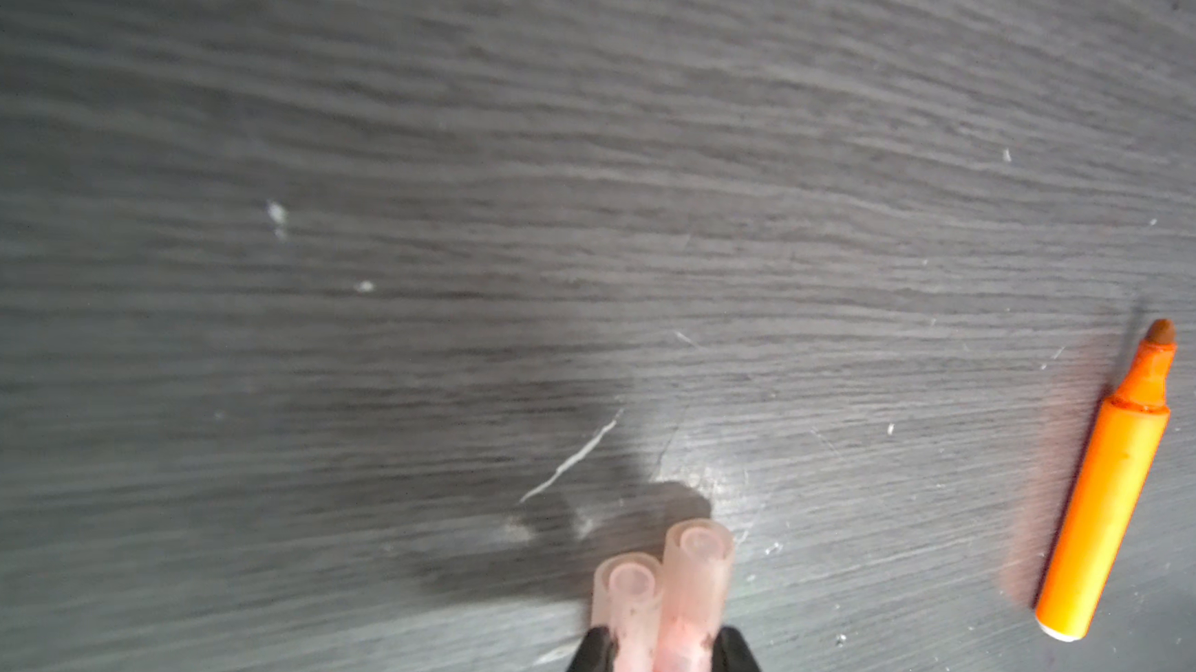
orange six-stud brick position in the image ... not in frame
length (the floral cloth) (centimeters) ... not in view
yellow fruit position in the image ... not found
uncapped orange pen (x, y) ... (1104,492)
